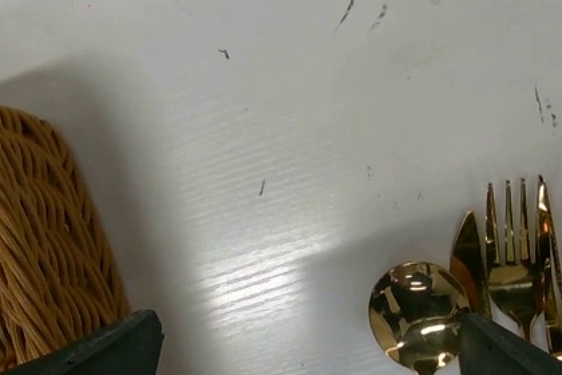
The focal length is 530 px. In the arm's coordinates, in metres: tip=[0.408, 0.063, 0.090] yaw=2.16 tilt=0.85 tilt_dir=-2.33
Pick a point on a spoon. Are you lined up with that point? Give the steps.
Spoon: pixel (418, 302)
Going straight down, the gripper lands at: (357, 295)
Gap right in the image ≈ 0.028 m
Gap up in the image ≈ 0.002 m
Image right, in the arm's axes = (cos(yaw), sin(yaw)) = (cos(2.16), sin(2.16)) = (-0.556, 0.831)
Image up, in the arm's axes = (-sin(yaw), cos(yaw)) = (-0.831, -0.556)
Move = gap right × image right + gap up × image up = 0.028 × (-0.556, 0.831) + 0.002 × (-0.831, -0.556) = (-0.017, 0.022) m
New position = tip + move = (0.408, 0.063) + (-0.017, 0.022) = (0.391, 0.085) m
Length of the move = √((-0.017)² + 0.022²) = 0.028 m
Lined up (within 0.02 m)? 0.028 ≥ 0.02, so no
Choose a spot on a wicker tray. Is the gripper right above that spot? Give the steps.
Wicker tray: pixel (2, 271)
Going straight down, the gripper lands at: (357, 295)
Gap right in the image ≈ -0.118 m
Gap up in the image ≈ 0.012 m
Image right, in the arm's axes = (cos(yaw), sin(yaw)) = (cos(2.16), sin(2.16)) = (-0.556, 0.831)
Image up, in the arm's axes = (-sin(yaw), cos(yaw)) = (-0.831, -0.556)
Move = gap right × image right + gap up × image up = -0.118 × (-0.556, 0.831) + 0.012 × (-0.831, -0.556) = (0.056, -0.105) m
New position = tip + move = (0.408, 0.063) + (0.056, -0.105) = (0.464, -0.042) m
Length of the move = √(0.056² + (-0.105)²) = 0.119 m
Lined up (within 0.02 m)? 0.119 ≥ 0.02, so no
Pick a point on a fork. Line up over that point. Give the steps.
Fork: pixel (513, 273)
Going straight down, the gripper lands at: (357, 295)
Gap right in the image ≈ 0.061 m
Gap up in the image ≈ 0.011 m
Image right, in the arm's axes = (cos(yaw), sin(yaw)) = (cos(2.16), sin(2.16)) = (-0.556, 0.831)
Image up, in the arm's axes = (-sin(yaw), cos(yaw)) = (-0.831, -0.556)
Move = gap right × image right + gap up × image up = 0.061 × (-0.556, 0.831) + 0.011 × (-0.831, -0.556) = (-0.043, 0.045) m
New position = tip + move = (0.408, 0.063) + (-0.043, 0.045) = (0.365, 0.108) m
Length of the move = √((-0.043)² + 0.045²) = 0.062 m
Lined up to begin with (within 0.02 m)? 0.062 ≥ 0.02, so no
